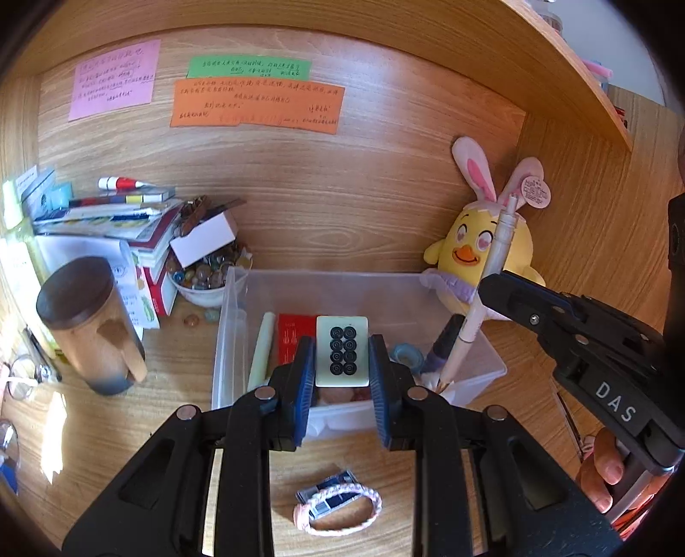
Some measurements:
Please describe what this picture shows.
A black two-jawed gripper holds a white tile with eight black dots above a wooden desk, with a clear plastic bin, a mug and a plush toy behind it.
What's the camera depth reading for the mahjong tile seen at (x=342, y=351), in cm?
Roughly 12.3 centimeters
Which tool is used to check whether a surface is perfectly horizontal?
A spirit level
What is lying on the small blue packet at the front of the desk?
A braided loop band
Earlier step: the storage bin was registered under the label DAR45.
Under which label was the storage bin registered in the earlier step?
The storage bin was registered under the label DAR45.
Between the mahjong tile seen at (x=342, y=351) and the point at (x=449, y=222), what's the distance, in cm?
Roughly 37.6 centimeters
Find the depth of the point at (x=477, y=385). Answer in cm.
Roughly 21.2 centimeters
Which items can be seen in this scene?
Gripper, dotted tile, clear plastic bin, mug, plush toy, pens, books, handwritten notes
